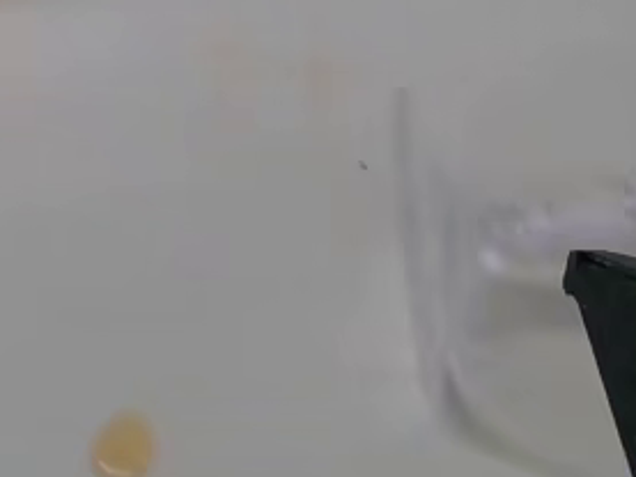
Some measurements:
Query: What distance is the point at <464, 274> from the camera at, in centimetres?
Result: 22.8 centimetres.
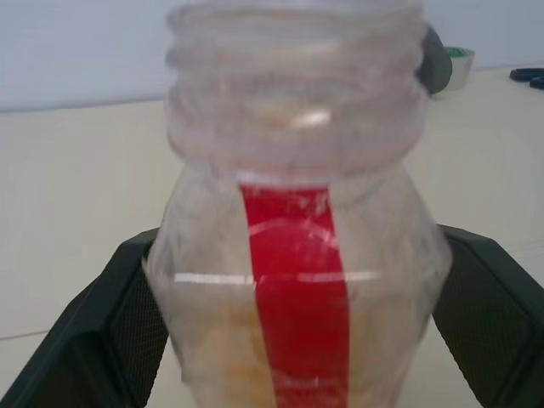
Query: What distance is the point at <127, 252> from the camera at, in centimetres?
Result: 7.3 centimetres.
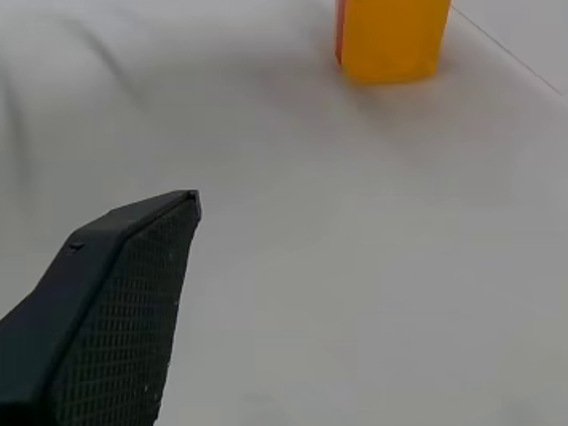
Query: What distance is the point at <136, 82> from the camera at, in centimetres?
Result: 33.2 centimetres.
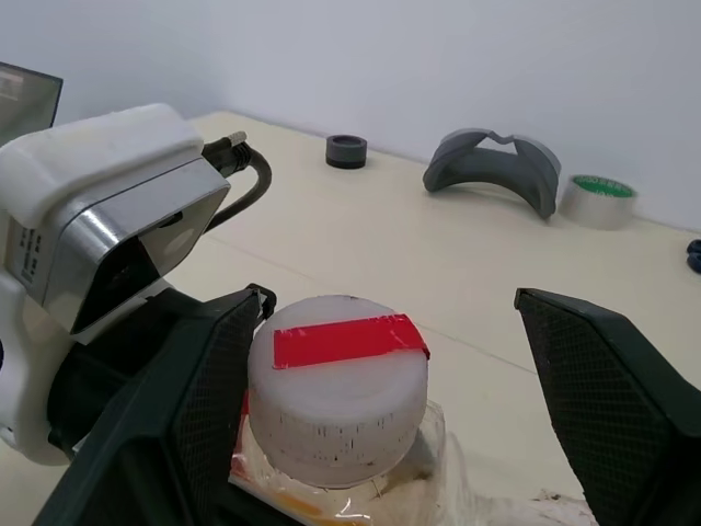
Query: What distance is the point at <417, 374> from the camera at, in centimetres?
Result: 9.5 centimetres.
